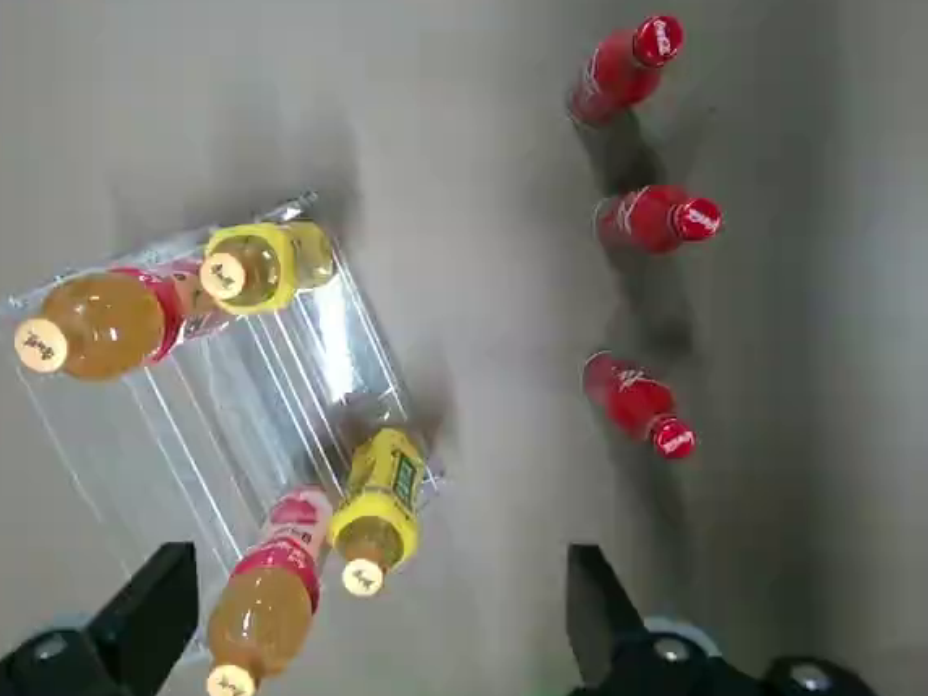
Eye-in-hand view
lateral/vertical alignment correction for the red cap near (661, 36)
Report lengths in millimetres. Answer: right: 151, up: 212
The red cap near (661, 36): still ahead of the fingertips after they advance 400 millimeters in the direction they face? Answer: no
